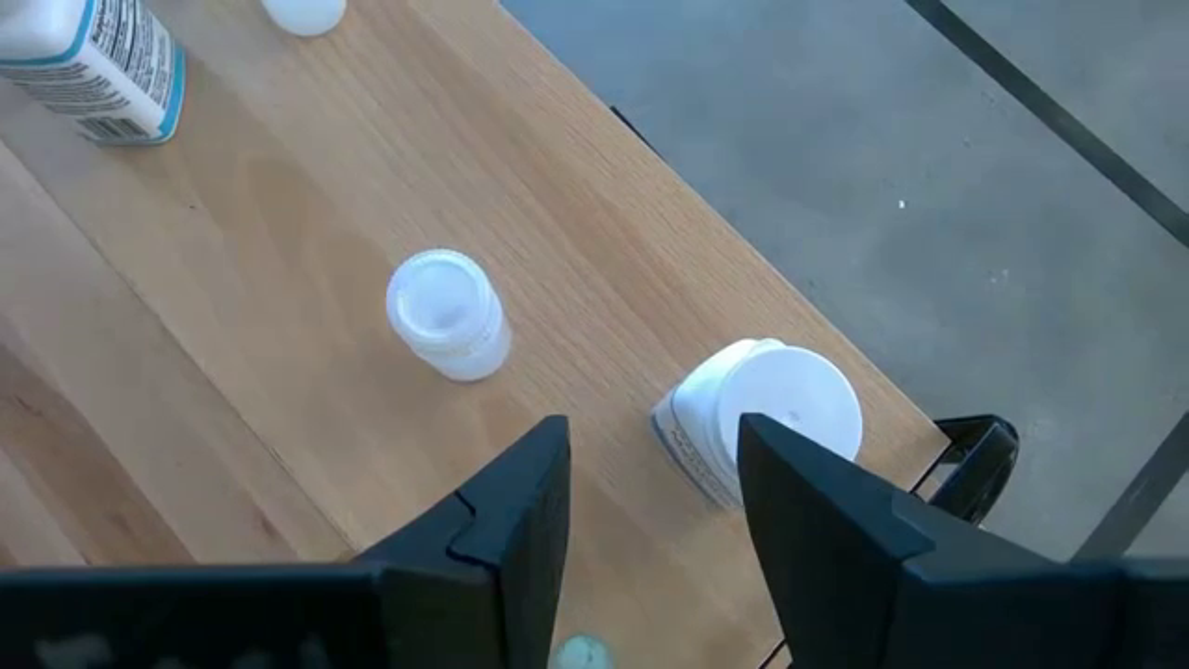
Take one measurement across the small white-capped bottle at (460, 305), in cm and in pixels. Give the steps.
True size: about 3.2 cm
Opposite edges: (414, 351), (487, 279)
Size in pixels = sqrt((487 - 414)^2 + (351 - 279)^2) = 103 px
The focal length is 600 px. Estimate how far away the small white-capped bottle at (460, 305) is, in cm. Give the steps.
Depth = focal length * true size / size in pixels = 600 * 3.2 / 103 = 18.6 cm
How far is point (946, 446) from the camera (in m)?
0.240
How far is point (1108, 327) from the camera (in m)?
1.354
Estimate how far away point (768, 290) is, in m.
0.253
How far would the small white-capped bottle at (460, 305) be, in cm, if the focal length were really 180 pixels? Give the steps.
Depth = focal length * true size / size in pixels = 180 * 3.2 / 103 = 5.6 cm
